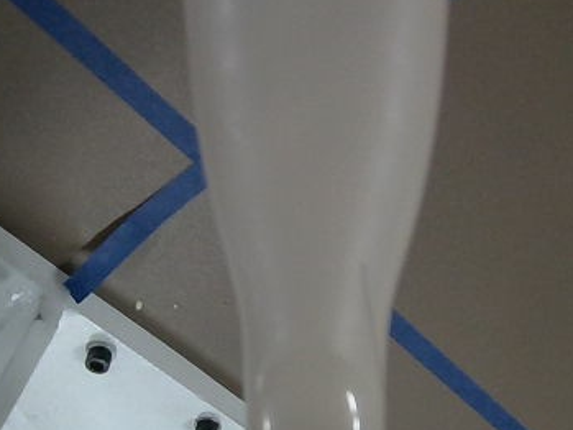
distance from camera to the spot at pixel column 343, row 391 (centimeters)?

14.3 cm

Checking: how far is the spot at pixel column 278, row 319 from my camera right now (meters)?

0.150 m

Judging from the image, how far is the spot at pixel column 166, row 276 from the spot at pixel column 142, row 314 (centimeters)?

2.4 cm

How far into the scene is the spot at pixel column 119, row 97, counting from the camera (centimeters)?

24.2 cm

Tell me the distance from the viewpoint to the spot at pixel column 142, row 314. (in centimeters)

30.0 cm

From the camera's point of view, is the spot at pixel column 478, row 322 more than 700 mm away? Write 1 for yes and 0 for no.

0

